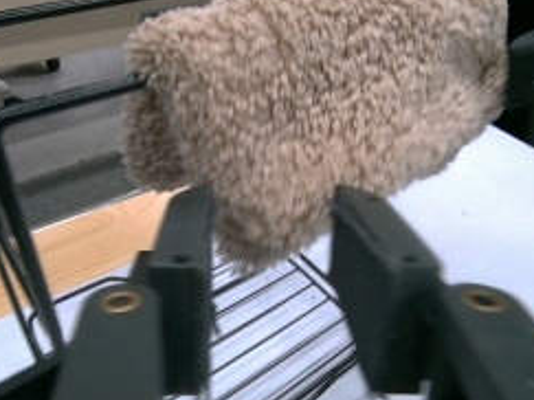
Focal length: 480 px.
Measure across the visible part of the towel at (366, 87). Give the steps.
True size ~ 12.9 cm
Edge pixels: (130, 171), (505, 38)
Size in the image = sqrt((505 - 130)**2 + (171 - 38)**2) = 398 px
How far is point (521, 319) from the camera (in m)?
0.063
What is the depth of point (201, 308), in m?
0.080
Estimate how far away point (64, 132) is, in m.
1.598
